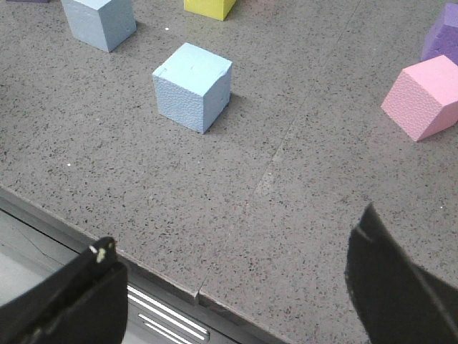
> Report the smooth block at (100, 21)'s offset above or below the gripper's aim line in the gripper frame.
up by 8.0 centimeters
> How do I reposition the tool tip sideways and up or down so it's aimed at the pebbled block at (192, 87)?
left by 3.8 centimeters, up by 2.0 centimeters
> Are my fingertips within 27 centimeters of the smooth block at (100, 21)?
no
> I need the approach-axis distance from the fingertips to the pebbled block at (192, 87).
around 25.3 centimeters
